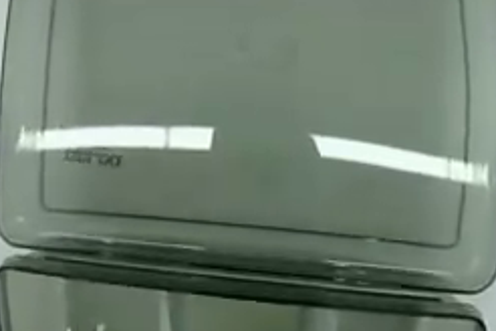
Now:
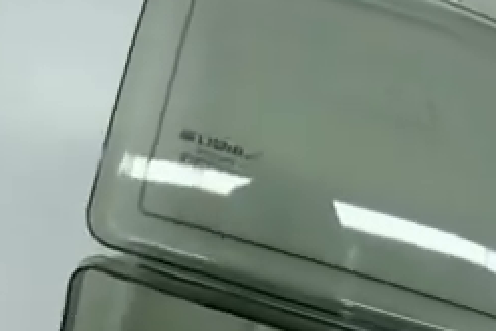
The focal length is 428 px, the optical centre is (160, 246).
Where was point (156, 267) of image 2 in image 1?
[65, 257]
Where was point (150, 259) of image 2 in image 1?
[58, 250]
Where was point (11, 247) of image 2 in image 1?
out of view
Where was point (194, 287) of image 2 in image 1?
[95, 267]
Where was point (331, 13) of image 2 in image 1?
out of view
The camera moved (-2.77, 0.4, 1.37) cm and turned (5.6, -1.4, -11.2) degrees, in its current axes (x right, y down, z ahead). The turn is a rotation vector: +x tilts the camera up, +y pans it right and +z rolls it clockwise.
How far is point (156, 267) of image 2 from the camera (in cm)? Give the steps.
Match in image 1: (65, 257)
Lens distortion: small
With the camera's turn undone = (65, 257) rotated by (-5.6, 1.4, 11.2) degrees = (71, 281)
Disparity in x = 71 - 156 = -85 px
Pixels from centre = 71 - 160 = -89 px
Depth = (focal length * move right - pixels from centre * move ahead) / disparity = (428 * (-2.77) - (-89) * 1.37) / (-85) = (-1185.56 - (-121.93)) / (-85) = -1063.63 / (-85) = 12.5 cm
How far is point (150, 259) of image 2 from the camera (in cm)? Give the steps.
Match in image 1: (58, 250)
Lens distortion: small
With the camera's turn undone = (58, 250) rotated by (-5.6, 1.4, 11.2) degrees = (66, 273)
Disparity in x = 66 - 150 = -84 px
Pixels from centre = 66 - 160 = -94 px
Depth = (focal length * move right - pixels from centre * move ahead) / disparity = (428 * (-2.77) - (-94) * 1.37) / (-84) = (-1185.56 - (-128.78)) / (-84) = -1056.78 / (-84) = 12.6 cm
